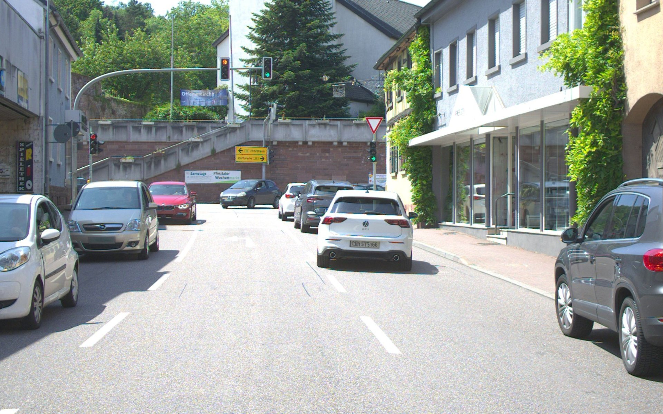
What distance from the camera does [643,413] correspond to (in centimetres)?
854

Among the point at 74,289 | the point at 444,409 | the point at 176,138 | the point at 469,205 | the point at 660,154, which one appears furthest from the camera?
the point at 176,138

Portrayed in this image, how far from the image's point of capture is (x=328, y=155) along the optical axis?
74.9 m

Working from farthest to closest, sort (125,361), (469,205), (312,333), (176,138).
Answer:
1. (176,138)
2. (469,205)
3. (312,333)
4. (125,361)

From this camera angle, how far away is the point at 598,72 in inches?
830

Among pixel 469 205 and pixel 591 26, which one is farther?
pixel 469 205

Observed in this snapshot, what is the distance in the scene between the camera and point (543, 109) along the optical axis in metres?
22.7

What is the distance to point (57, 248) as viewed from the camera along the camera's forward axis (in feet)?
44.1

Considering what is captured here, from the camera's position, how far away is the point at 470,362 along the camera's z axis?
10.8 meters

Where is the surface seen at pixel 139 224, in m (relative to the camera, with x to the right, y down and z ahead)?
(-3.83, 0.43, 23.92)

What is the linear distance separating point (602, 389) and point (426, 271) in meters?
12.1

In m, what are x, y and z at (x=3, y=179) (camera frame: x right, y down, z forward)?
(-10.08, -0.72, 36.66)

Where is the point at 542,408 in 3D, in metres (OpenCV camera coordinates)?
(1.54, 1.48, 8.54)

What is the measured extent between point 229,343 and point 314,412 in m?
3.45

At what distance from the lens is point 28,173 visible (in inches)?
1458

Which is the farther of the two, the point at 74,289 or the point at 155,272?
the point at 155,272

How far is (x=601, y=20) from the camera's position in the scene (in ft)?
65.5

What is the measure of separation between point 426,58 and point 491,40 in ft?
22.5

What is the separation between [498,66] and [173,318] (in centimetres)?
1821

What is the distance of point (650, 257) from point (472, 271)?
12.0 m

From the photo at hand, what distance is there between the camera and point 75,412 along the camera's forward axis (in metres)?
7.98

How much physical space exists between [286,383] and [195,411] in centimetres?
118

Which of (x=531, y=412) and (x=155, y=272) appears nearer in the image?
(x=531, y=412)
